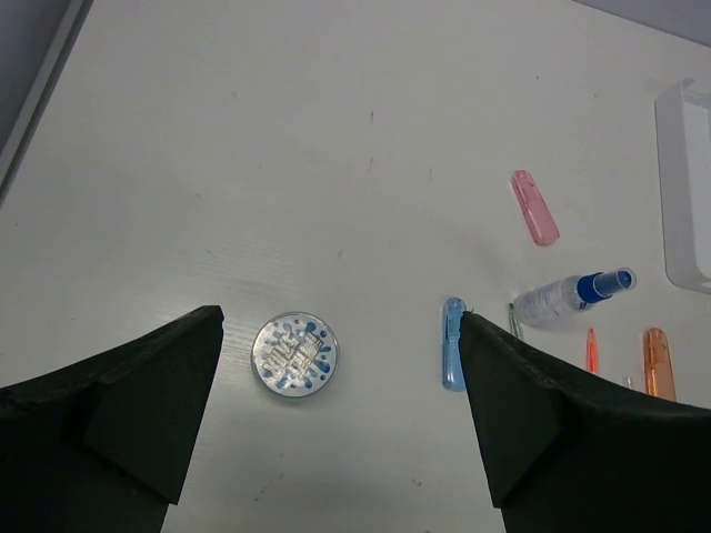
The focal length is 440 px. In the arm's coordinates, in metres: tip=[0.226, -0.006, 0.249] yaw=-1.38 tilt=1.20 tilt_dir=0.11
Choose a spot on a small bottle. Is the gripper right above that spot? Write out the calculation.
Small bottle: pixel (571, 294)
Where the gripper would land: (294, 365)
Offset right in the image ≈ 0.220 m
Offset up in the image ≈ 0.061 m
Image right, in the arm's axes = (cos(yaw), sin(yaw)) = (cos(-1.38), sin(-1.38)) = (0.190, -0.982)
Image up, in the arm's axes = (-sin(yaw), cos(yaw)) = (0.982, 0.190)
Move = offset right × image right + offset up × image up = 0.220 × (0.190, -0.982) + 0.061 × (0.982, 0.190) = (0.102, -0.204) m
Goal = tip + move = (0.226, -0.006) + (0.102, -0.204) = (0.328, -0.210) m
Distance to move = √(0.102² + (-0.204)²) = 0.228 m
Lined up (within 0.02 m)? 0.228 ≥ 0.02, so no
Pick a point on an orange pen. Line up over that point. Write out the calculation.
Orange pen: pixel (658, 358)
Where the gripper would land: (294, 365)
Offset right in the image ≈ 0.373 m
Offset up in the image ≈ 0.024 m
Image right, in the arm's axes = (cos(yaw), sin(yaw)) = (cos(-1.38), sin(-1.38)) = (0.190, -0.982)
Image up, in the arm's axes = (-sin(yaw), cos(yaw)) = (0.982, 0.190)
Move = offset right × image right + offset up × image up = 0.373 × (0.190, -0.982) + 0.024 × (0.982, 0.190) = (0.094, -0.362) m
Goal = tip + move = (0.226, -0.006) + (0.094, -0.362) = (0.320, -0.368) m
Distance to move = √(0.094² + (-0.362)²) = 0.374 m
Lined up already (within 0.02 m)? 0.374 ≥ 0.02, so no
